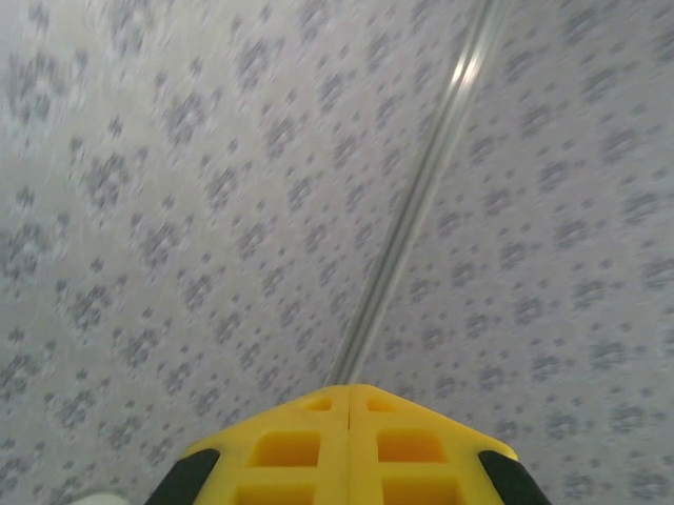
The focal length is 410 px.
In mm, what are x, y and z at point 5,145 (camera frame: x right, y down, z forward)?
(-241, -77, 293)

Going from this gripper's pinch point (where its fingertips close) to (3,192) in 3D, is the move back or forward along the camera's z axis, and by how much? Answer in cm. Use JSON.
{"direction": "forward", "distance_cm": 21.1}

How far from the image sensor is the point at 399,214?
2.368 feet

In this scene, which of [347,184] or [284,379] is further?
[284,379]

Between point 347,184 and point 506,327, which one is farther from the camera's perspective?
point 506,327

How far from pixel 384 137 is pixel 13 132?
442 mm

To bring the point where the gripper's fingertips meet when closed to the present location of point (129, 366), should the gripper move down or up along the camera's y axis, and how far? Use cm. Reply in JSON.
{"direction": "down", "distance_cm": 9.3}

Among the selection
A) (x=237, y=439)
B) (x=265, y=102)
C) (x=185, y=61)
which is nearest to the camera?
(x=237, y=439)

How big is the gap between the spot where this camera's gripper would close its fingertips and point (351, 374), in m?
0.773

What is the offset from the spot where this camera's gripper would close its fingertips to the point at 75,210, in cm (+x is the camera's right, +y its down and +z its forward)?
(-22.7, -7.1, 25.3)

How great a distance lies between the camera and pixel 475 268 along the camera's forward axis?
673 millimetres

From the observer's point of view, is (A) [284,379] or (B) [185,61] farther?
(A) [284,379]

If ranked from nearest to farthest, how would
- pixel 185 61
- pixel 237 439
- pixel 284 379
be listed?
1. pixel 237 439
2. pixel 185 61
3. pixel 284 379

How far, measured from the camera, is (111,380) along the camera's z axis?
0.454 metres

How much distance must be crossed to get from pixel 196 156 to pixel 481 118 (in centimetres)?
45.5

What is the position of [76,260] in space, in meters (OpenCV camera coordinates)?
(-0.237, 0.006, 0.365)

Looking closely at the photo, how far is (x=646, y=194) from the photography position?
1.723ft

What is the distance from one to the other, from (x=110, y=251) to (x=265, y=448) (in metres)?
0.377

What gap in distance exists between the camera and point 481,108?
2.133 feet

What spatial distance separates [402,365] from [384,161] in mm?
379

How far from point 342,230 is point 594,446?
1.558 ft

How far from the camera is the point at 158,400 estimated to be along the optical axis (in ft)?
1.712

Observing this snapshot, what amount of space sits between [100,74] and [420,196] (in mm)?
504

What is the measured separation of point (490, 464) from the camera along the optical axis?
0.197ft

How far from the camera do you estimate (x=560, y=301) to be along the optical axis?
59.6 centimetres

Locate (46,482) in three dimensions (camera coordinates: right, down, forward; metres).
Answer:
(-0.328, 0.255, 0.454)

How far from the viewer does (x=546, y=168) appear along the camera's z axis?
59.7 centimetres
